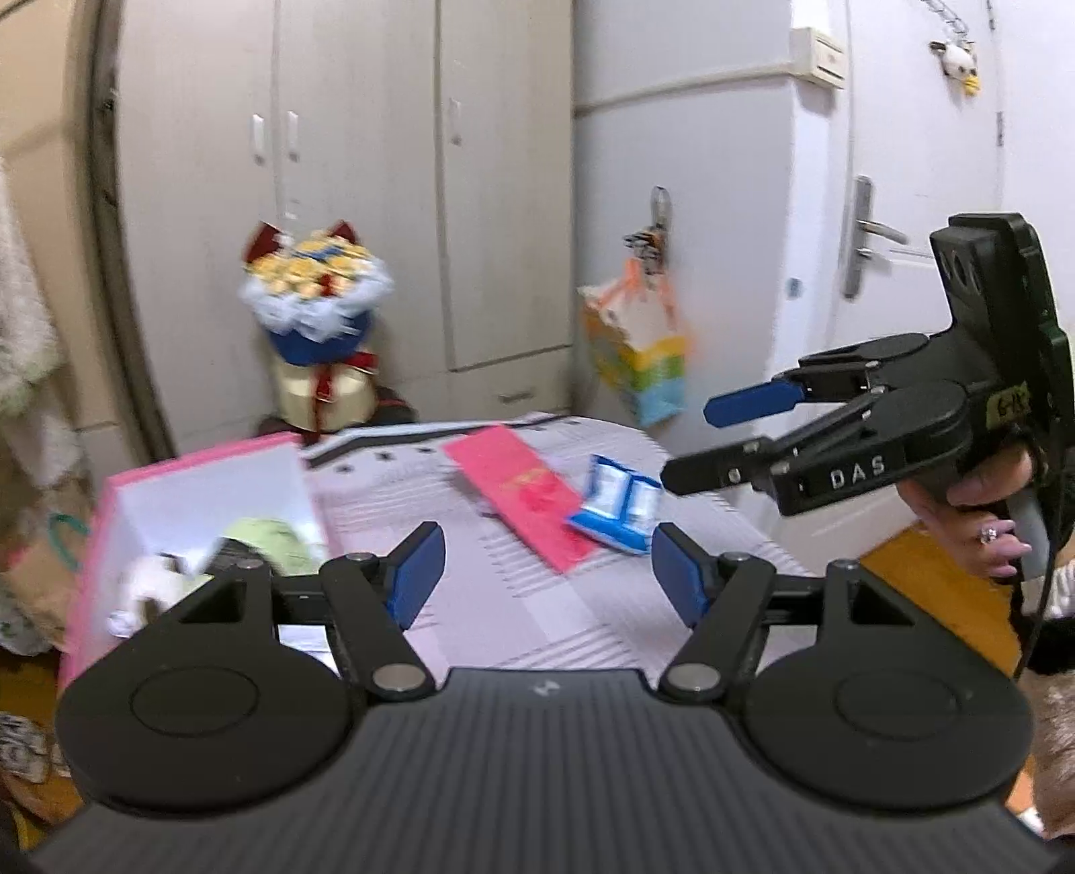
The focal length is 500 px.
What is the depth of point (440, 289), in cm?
111.6
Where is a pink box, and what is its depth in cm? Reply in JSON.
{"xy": [177, 505], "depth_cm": 38.6}
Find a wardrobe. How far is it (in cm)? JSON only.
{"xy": [420, 122], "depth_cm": 92.4}
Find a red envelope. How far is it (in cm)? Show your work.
Pixel: (531, 499)
Endpoints: (468, 435), (588, 555)
Size in pixels = √((588 − 468)² + (555 − 435)²) = 170 px
Physical size ≈ 17.6 cm
Distance = focal length × physical size ÷ size in pixels = 500 × 17.6 ÷ 170 = 51.8 cm
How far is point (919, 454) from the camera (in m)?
0.137
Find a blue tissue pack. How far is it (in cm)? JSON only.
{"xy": [617, 514], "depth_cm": 47.0}
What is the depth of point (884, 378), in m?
0.192
